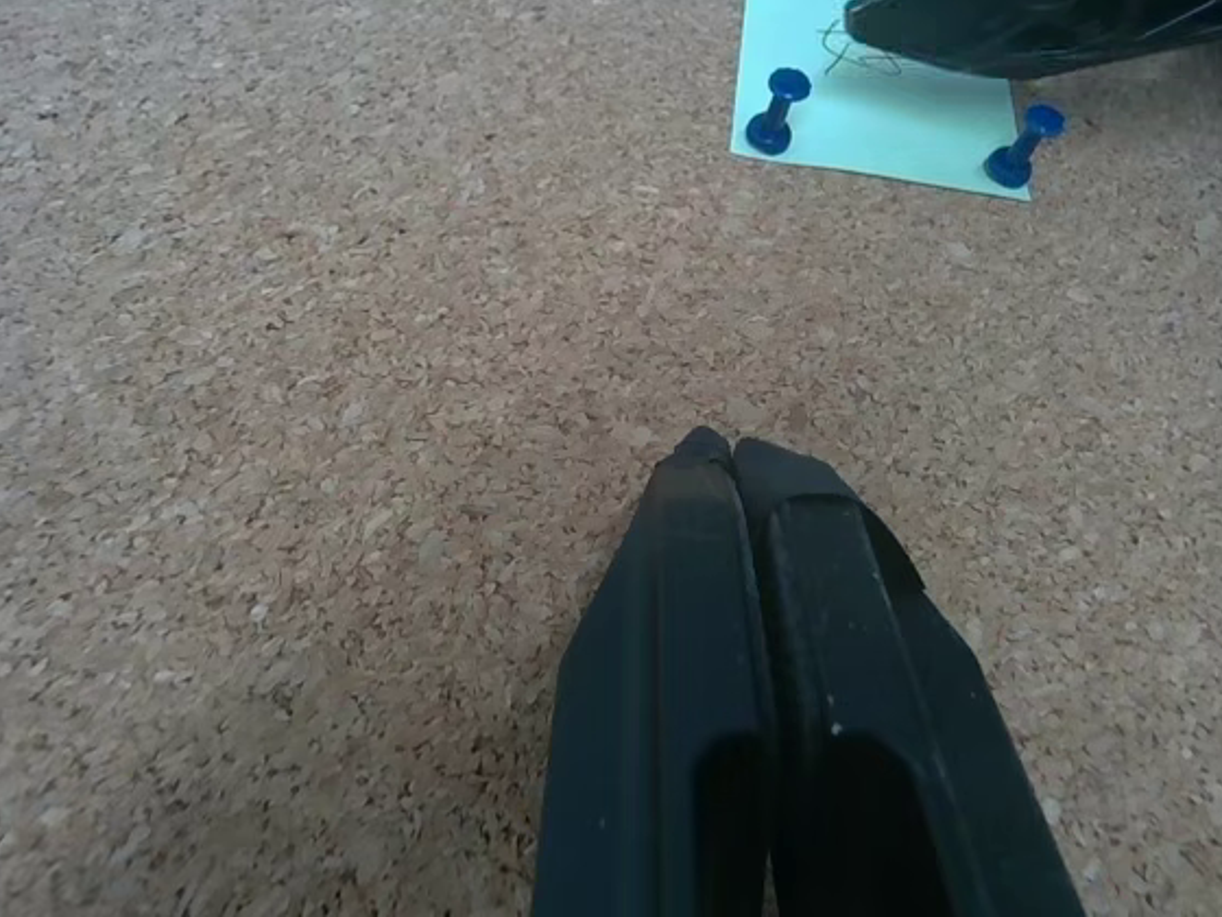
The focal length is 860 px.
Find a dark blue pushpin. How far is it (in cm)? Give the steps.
Location: (771, 136)
Endpoints: (762, 152), (794, 68)
Span in the image = sqrt((794 - 762)^2 + (152 - 68)^2) = 90 px
Real span ≈ 1.4 cm
Depth = focal length * real span / span in the image = 860 * 1.4 / 90 = 13.4 cm
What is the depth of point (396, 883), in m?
0.081
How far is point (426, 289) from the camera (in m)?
0.120
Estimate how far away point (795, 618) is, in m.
0.063
